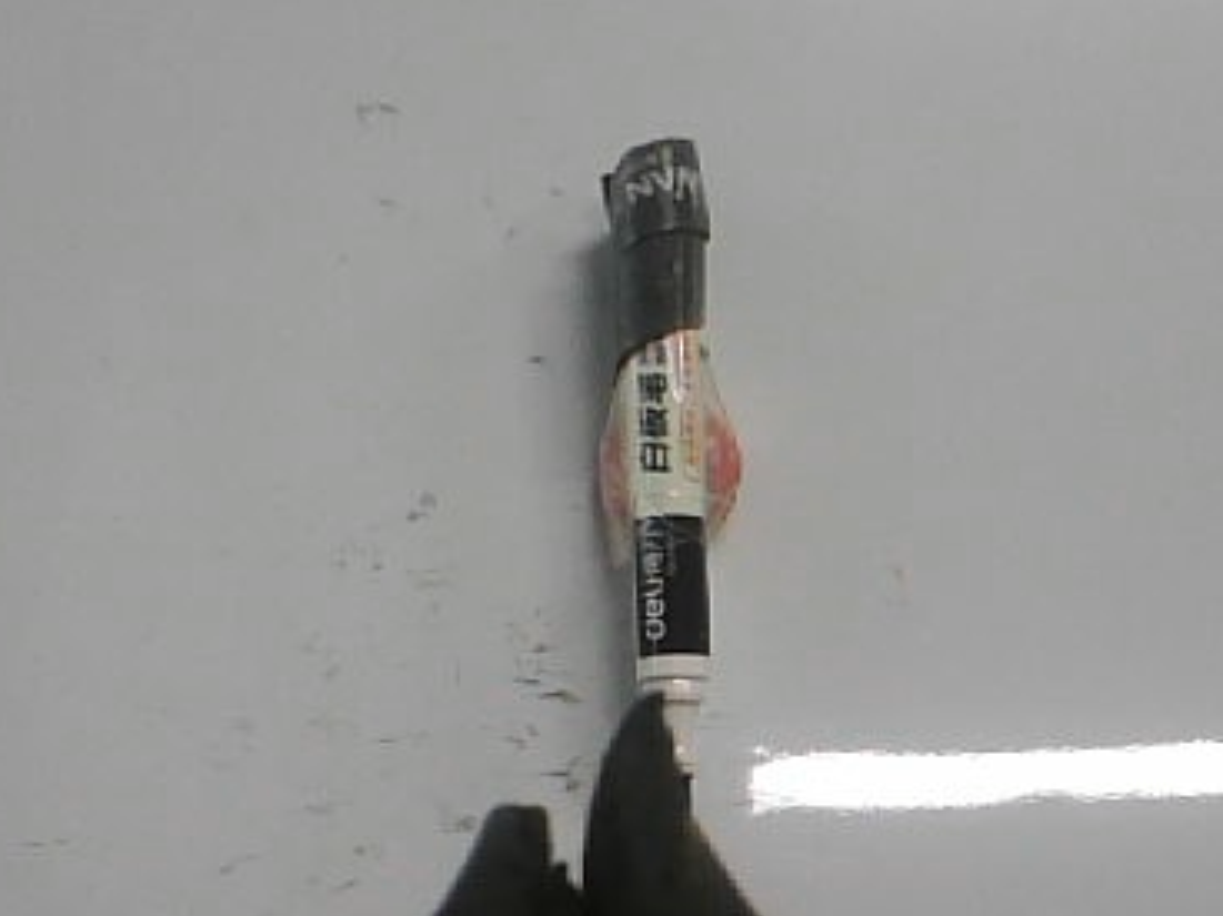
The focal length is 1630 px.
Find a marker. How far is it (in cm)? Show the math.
Pixel: (671, 458)
Endpoints: (601, 456), (738, 456)
Size in the image = 738 − 601 = 137 px
Physical size ≈ 2.8 cm
Distance = focal length × physical size ÷ size in the image = 1630 × 2.8 ÷ 137 = 33.3 cm
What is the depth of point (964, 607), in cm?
33.9
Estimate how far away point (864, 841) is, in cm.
33.0
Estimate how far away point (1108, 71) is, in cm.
36.0
